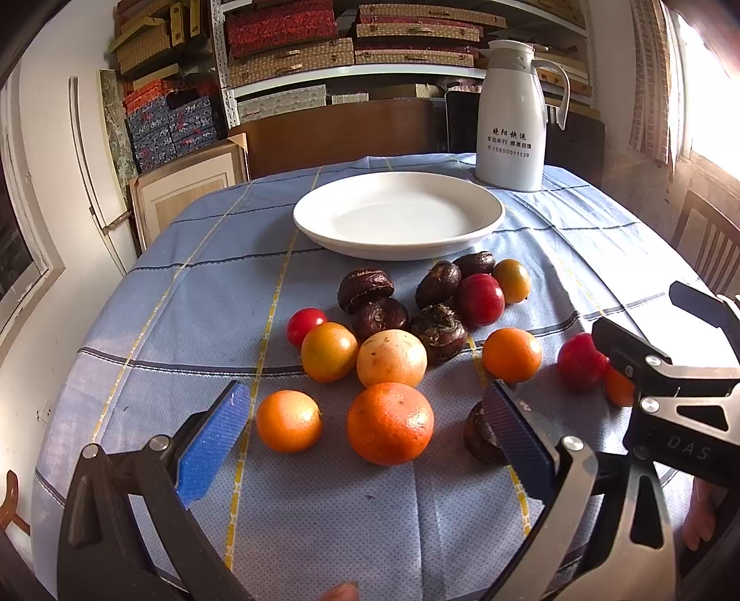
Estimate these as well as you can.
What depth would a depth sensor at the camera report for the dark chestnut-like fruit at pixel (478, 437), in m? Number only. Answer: 0.126
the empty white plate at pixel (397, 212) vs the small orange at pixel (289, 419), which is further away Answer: empty white plate
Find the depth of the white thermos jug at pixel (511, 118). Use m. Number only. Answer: 0.366
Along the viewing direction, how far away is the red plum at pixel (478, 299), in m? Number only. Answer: 0.193
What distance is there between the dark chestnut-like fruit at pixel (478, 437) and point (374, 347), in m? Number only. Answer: 0.077
